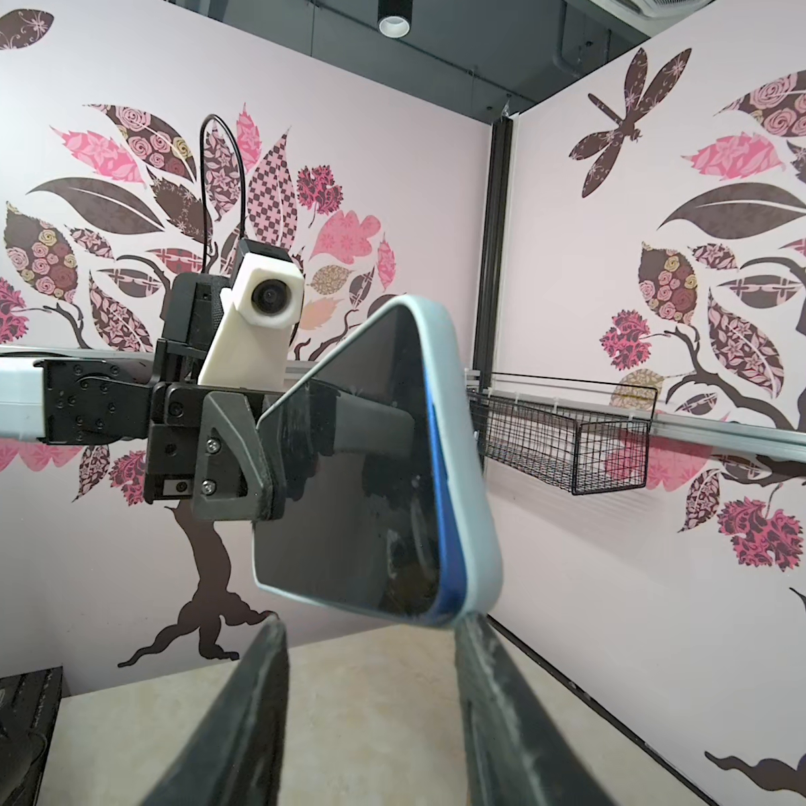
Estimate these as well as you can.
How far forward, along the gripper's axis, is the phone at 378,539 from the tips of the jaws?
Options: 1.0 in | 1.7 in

1.0 in

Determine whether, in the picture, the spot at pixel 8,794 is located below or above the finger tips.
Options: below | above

below

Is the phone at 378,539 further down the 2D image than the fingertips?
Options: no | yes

no

